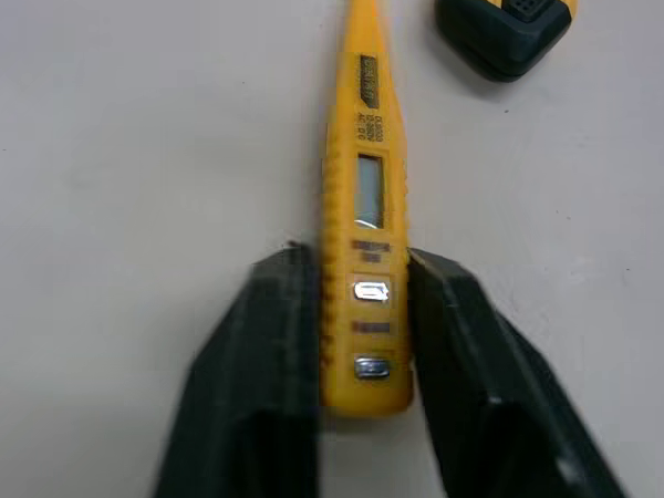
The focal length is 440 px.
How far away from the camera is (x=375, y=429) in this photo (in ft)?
0.279

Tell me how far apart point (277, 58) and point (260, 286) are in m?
0.065

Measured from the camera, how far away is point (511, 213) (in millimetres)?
103

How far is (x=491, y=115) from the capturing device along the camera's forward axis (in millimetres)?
109

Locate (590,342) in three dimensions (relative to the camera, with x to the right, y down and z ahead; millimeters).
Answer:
(59, 21, 98)

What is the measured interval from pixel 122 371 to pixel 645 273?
0.122 metres

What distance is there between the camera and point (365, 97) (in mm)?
104

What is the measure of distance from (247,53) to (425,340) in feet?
0.272

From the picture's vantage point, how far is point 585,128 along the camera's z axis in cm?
10.9

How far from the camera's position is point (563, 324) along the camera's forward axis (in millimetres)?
98

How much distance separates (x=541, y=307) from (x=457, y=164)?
39mm

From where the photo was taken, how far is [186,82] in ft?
0.360

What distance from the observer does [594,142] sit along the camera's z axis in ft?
0.357

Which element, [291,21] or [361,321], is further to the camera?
[291,21]

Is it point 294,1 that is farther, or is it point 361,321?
point 294,1

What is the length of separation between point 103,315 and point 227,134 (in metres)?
0.050

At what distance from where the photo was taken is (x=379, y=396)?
81mm

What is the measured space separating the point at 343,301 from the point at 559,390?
4.0cm

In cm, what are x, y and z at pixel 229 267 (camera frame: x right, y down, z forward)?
(-2.3, 0.4, 9.6)

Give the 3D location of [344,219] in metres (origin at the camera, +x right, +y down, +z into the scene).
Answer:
(0.003, -0.006, 0.092)
